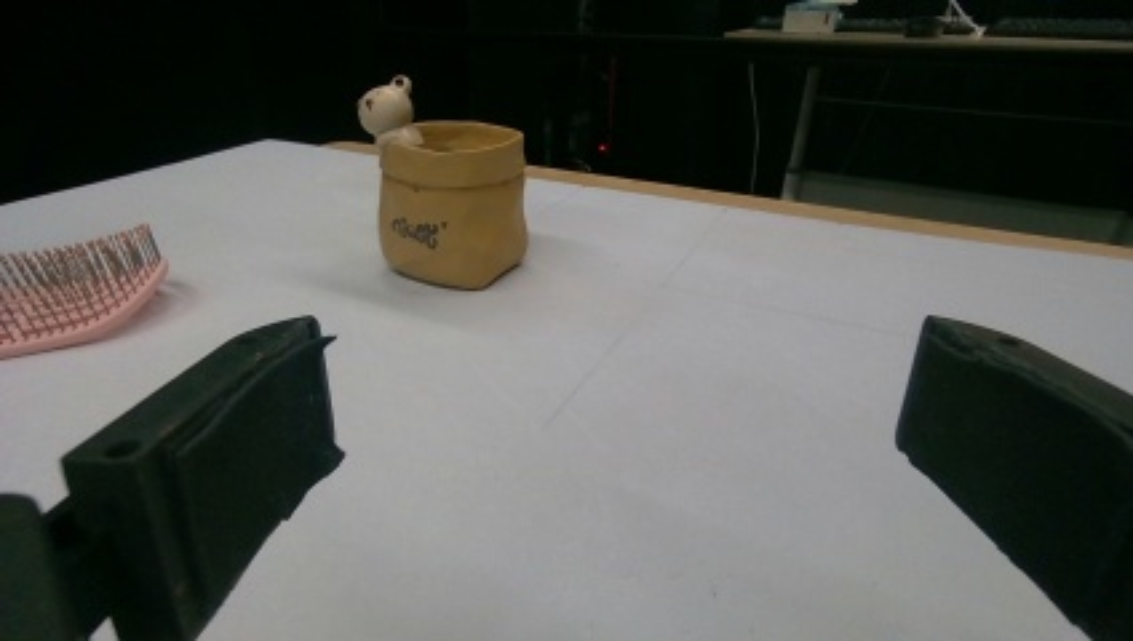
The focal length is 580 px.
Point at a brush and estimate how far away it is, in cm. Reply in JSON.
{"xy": [73, 292], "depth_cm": 29.4}
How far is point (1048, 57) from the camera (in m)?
0.856
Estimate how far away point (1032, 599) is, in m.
0.159
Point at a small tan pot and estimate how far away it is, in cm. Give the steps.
Pixel: (452, 204)
Endpoints: (380, 193), (524, 168)
Apparent span = √((524 − 380)² + (193 − 168)²) = 146 px
Actual span ≈ 8.0 cm
Depth = focal length × actual span / apparent span = 580 × 8.0 / 146 = 31.8 cm
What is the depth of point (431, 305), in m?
0.308
